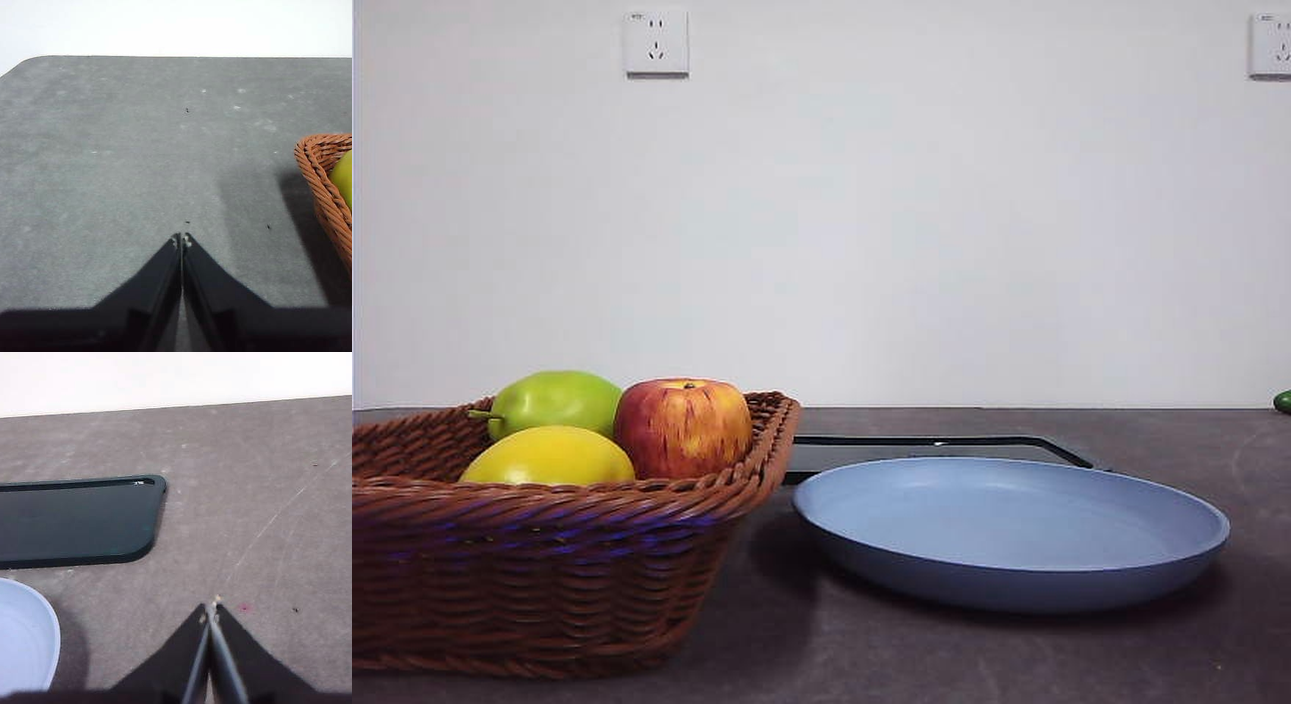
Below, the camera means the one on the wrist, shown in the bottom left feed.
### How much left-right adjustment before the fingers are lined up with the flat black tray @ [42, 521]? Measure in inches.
6.8 inches to the left.

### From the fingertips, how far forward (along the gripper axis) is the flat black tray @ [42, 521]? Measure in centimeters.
27.7 centimeters.

